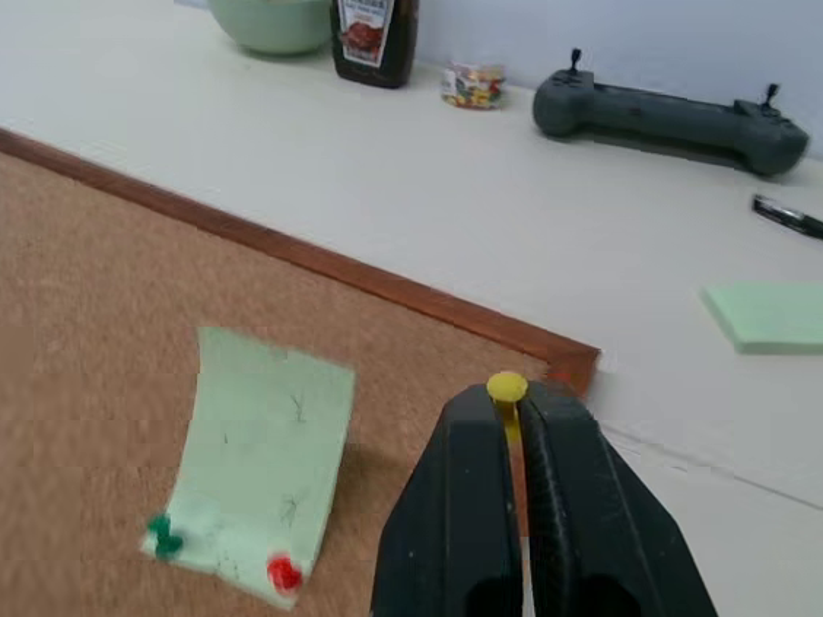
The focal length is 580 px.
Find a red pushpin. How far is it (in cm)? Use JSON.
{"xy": [286, 576], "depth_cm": 16.6}
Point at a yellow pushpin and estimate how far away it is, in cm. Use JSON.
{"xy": [507, 387], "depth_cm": 9.3}
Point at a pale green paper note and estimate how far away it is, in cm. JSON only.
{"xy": [251, 499], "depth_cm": 18.3}
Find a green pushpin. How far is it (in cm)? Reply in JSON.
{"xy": [169, 543], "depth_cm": 16.7}
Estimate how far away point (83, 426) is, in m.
0.199
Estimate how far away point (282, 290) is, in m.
0.265
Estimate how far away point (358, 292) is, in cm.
27.1
